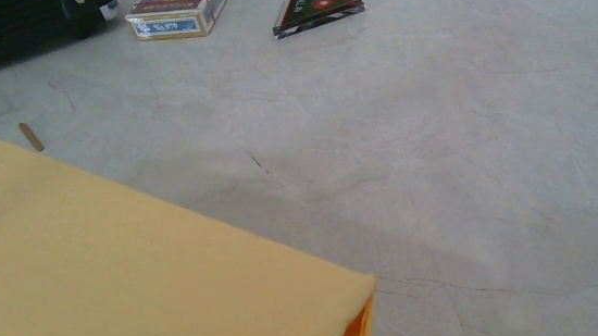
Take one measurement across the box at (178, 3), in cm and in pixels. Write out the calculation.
True size ≈ 6.5 cm
Opposite edges: (137, 3), (224, 3)
Apparent size = 224 − 137 = 87 px
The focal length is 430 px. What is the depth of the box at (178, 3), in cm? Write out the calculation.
Distance from the camera = focal length × true size ÷ apparent size = 430 × 6.5 ÷ 87 = 32.1 cm
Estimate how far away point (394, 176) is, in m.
0.21
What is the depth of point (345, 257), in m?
0.18
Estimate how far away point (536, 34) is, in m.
0.27
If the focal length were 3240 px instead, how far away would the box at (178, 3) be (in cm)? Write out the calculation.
Distance from the camera = focal length × true size ÷ apparent size = 3240 × 6.5 ÷ 87 = 242.1 cm
